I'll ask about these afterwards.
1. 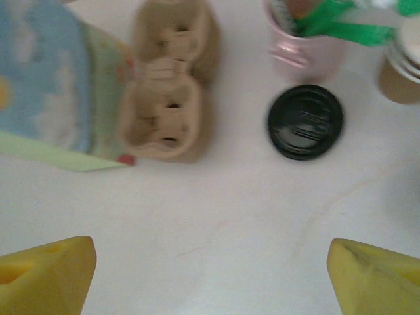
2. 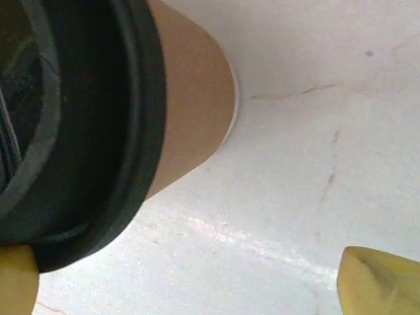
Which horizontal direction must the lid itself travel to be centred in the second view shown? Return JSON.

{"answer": "right"}

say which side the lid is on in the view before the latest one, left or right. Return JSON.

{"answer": "right"}

